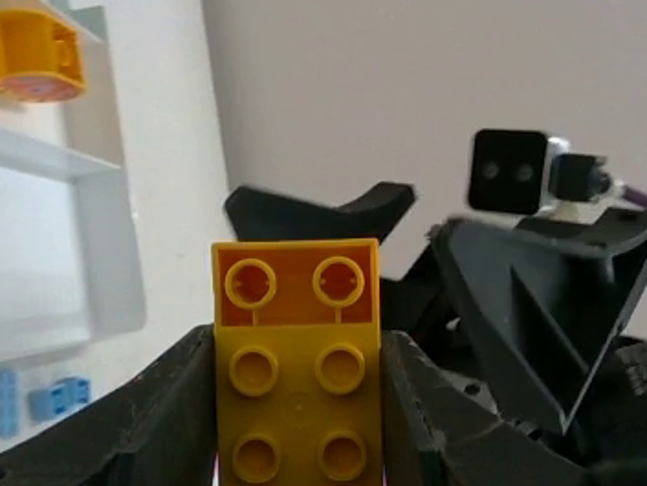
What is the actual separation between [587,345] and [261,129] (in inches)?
25.21

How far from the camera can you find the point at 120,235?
440 millimetres

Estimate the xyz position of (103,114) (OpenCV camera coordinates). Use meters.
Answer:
(-0.135, -0.079, 0.446)

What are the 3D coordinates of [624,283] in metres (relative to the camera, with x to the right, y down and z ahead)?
(0.110, 0.015, 0.259)

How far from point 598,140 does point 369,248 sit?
71.3 cm

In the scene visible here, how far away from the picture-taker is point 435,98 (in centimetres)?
80.8

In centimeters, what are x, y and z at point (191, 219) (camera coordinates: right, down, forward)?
(-12.0, -2.1, 65.6)

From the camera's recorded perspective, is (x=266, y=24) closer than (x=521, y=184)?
No

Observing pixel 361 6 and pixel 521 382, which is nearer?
pixel 521 382

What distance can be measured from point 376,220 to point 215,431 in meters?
0.200

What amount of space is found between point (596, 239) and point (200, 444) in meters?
0.188

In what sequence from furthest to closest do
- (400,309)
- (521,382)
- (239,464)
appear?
(400,309)
(521,382)
(239,464)

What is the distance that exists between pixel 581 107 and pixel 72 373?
1.998 feet

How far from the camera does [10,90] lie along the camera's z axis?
0.366 metres

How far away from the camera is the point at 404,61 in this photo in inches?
32.15

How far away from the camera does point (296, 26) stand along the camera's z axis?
0.840m

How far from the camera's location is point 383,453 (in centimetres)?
13.1

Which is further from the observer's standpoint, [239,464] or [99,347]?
[99,347]

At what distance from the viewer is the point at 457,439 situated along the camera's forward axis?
0.283 ft

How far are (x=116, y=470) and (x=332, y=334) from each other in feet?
0.195

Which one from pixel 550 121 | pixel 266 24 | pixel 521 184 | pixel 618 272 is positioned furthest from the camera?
pixel 266 24

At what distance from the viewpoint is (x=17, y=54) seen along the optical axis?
1.143ft

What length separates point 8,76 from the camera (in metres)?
0.344
